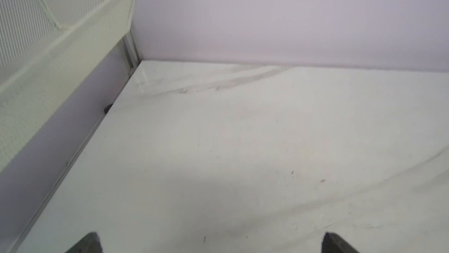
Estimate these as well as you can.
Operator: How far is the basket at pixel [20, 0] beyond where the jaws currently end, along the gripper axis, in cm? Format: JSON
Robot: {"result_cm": 18.7}
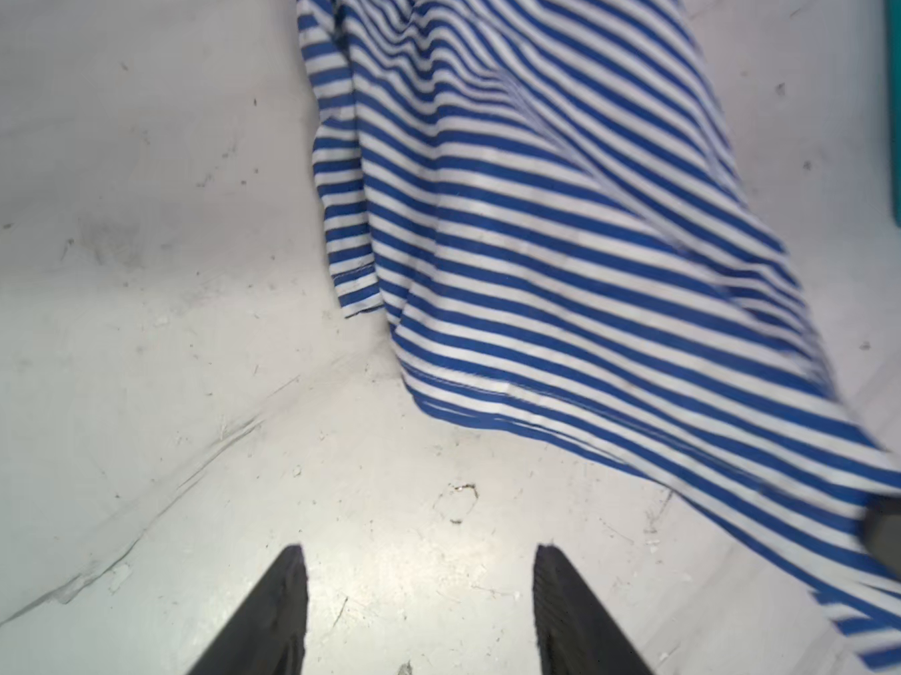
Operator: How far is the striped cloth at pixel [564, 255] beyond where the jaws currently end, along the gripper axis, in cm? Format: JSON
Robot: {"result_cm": 9.6}
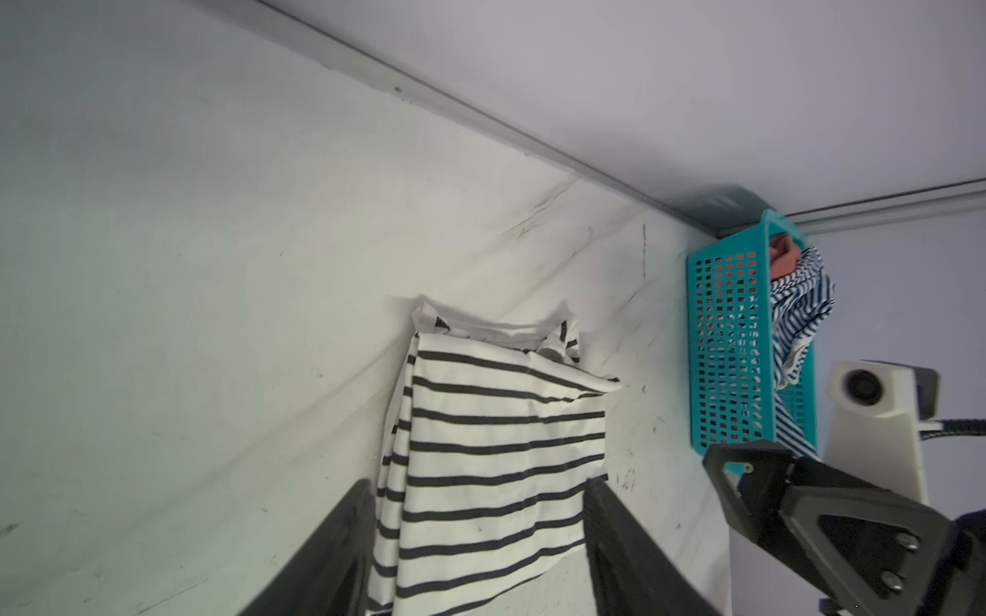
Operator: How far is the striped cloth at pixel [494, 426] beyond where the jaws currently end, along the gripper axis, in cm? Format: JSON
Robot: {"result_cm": 12.7}
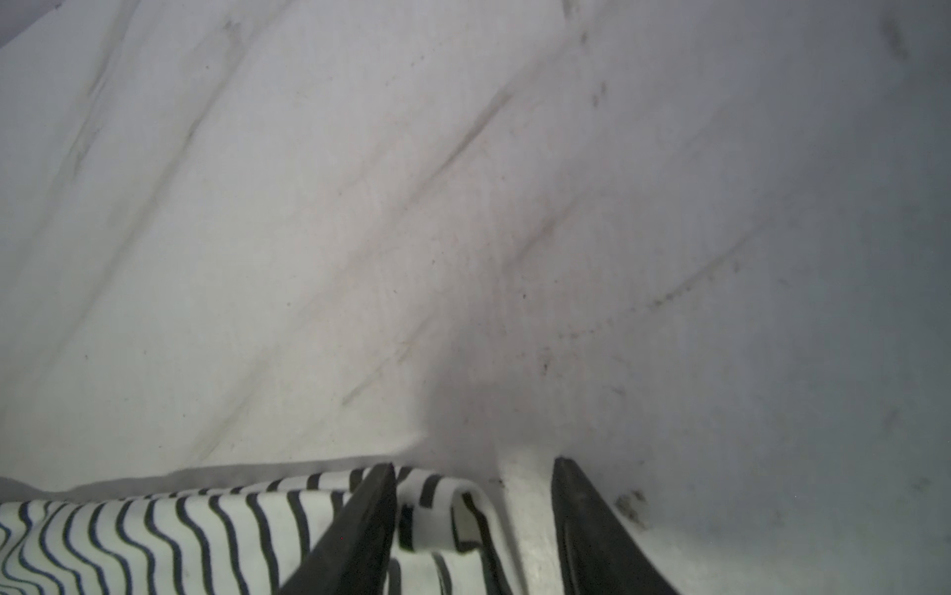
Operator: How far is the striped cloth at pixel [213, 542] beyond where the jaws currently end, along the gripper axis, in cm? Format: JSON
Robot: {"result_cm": 1.5}
